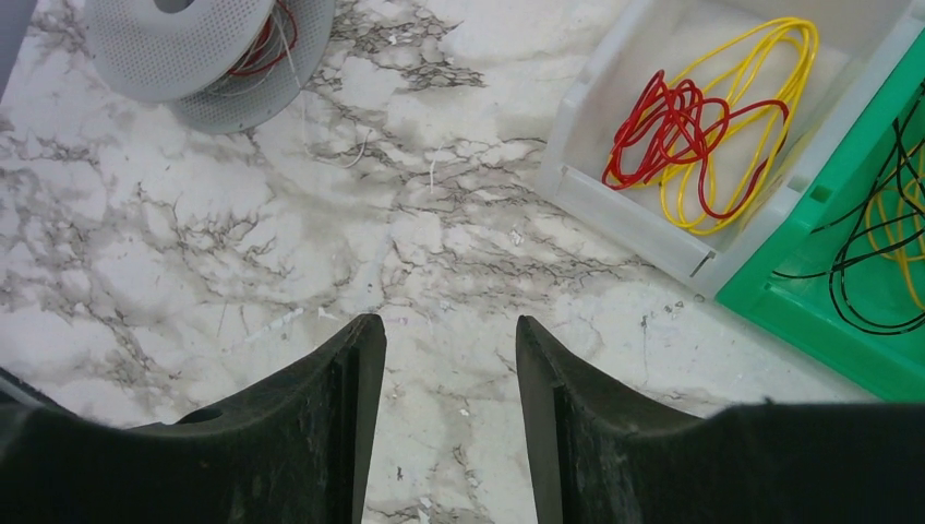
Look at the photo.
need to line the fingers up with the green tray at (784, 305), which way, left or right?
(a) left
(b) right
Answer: (b)
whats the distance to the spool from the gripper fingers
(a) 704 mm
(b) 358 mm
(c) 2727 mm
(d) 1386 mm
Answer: (b)
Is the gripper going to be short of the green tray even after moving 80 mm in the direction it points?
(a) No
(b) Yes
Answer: (a)
